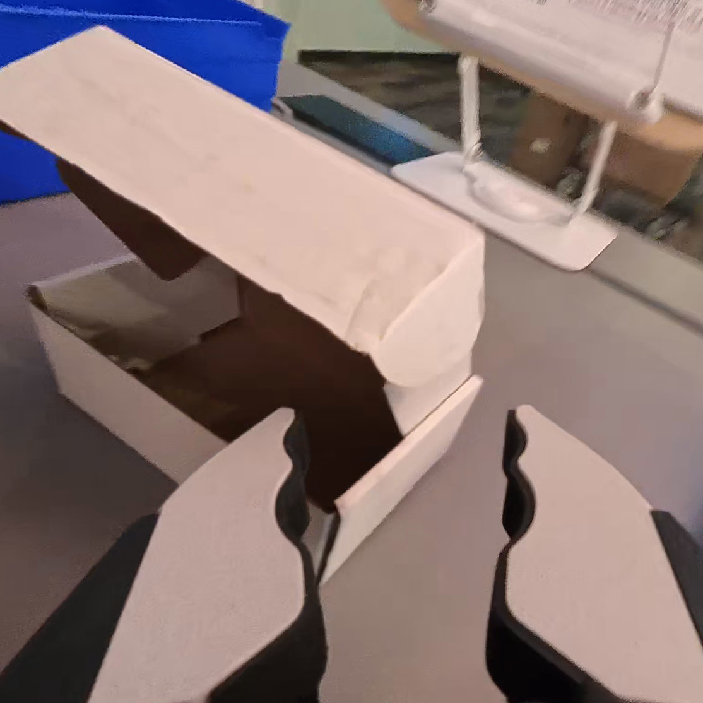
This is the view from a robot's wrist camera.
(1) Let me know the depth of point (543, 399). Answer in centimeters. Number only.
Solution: 31.7
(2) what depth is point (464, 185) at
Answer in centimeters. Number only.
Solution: 58.1
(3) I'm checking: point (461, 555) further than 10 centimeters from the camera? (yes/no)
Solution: yes
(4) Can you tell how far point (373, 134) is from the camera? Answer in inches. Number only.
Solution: 25.9
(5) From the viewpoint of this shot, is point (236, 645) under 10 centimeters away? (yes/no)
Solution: yes
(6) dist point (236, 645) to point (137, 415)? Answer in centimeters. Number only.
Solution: 15.9
